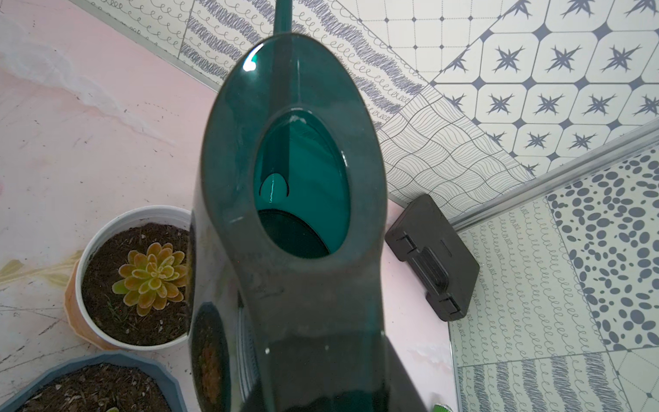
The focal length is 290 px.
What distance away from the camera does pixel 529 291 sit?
2.140 feet

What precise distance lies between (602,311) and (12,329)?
849 millimetres

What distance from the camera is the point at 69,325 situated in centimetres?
32.4

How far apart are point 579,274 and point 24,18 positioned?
1.037 metres

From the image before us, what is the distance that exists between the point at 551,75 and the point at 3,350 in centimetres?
82.2

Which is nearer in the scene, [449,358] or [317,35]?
[317,35]

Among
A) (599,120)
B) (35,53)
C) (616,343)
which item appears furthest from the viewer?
(599,120)

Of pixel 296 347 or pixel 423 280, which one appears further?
pixel 423 280

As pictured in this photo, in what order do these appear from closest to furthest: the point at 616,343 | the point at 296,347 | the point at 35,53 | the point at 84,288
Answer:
the point at 296,347 < the point at 84,288 < the point at 35,53 < the point at 616,343

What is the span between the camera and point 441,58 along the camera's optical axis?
0.503m

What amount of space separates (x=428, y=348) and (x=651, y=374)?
337 mm

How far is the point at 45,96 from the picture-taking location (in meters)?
0.396

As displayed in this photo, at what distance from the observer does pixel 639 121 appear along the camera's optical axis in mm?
555

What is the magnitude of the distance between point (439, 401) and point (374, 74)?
608 mm

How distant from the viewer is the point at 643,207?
1.766 feet

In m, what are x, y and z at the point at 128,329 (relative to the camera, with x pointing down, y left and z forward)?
(0.106, 0.185, 0.278)

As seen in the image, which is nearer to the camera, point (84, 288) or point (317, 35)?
point (84, 288)

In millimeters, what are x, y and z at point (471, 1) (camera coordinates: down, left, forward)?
(-296, -219, 430)

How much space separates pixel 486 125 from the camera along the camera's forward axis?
23.60 inches

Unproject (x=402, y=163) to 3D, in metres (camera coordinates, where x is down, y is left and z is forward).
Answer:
(-0.100, -0.179, 0.713)

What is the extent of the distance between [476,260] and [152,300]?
0.761m

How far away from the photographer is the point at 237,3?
1.547 feet

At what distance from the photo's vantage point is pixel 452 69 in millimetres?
515
